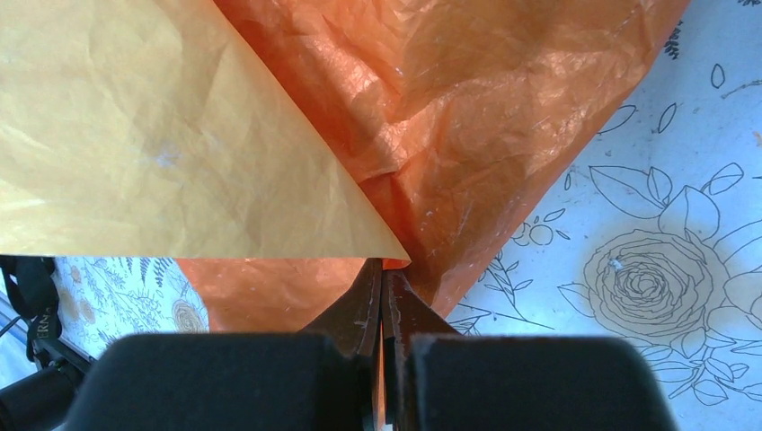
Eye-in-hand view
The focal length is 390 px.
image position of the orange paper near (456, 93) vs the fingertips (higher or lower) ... higher
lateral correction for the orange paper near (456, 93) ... right
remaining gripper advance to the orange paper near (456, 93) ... 0.032 metres
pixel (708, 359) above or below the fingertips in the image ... below
